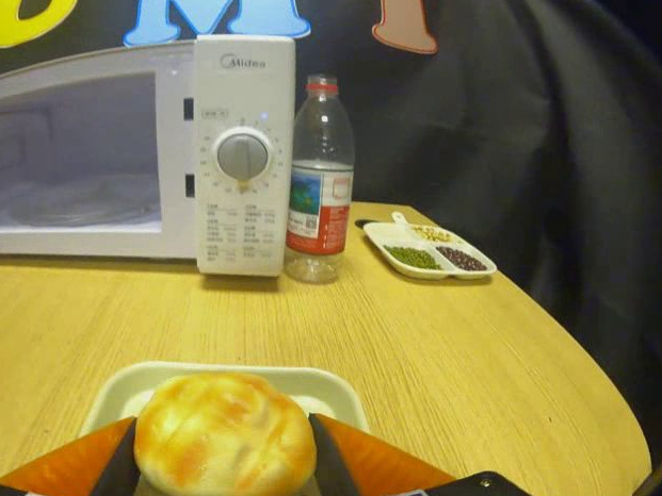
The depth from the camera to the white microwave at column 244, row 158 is 26 cm.
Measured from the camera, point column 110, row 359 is 20 cm away.
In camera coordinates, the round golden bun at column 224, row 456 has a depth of 9 cm.
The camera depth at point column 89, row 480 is 6 cm.
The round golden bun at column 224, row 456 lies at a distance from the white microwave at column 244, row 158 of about 24 cm.
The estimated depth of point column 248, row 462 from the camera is 9 cm.
